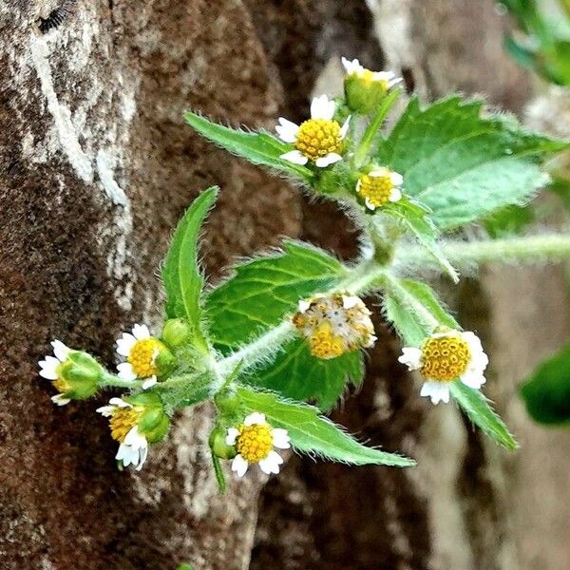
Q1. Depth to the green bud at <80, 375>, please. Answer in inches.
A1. Somewhere near 3.6 in.

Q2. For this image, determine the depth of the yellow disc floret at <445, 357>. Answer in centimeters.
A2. Estimated at 9.3 cm.

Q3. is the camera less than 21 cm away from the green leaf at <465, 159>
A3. Yes

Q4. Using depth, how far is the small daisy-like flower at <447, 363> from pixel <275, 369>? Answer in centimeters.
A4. Somewhere around 1.7 cm.

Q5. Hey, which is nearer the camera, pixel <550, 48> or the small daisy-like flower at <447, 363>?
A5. The small daisy-like flower at <447, 363> sits closer.

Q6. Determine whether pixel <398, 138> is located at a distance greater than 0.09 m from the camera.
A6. Yes

